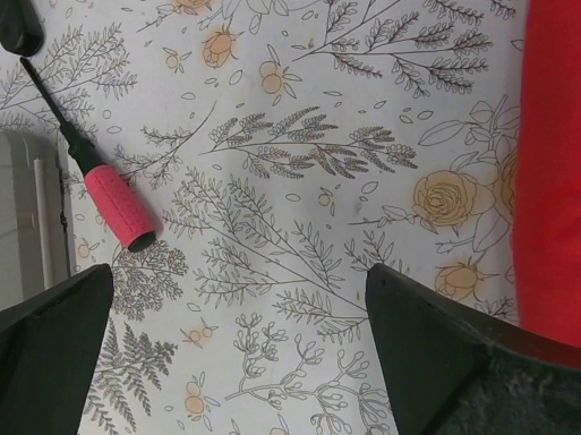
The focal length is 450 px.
Gripper yanks the pink handle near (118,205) sideways, camera view: which way does it go, right or left?
A: right
B: left

A

If the gripper closed right now aiming at the pink handle, on which side of the gripper, from the camera's view, would the pink handle be left behind, left or right?
A: left
B: right

A

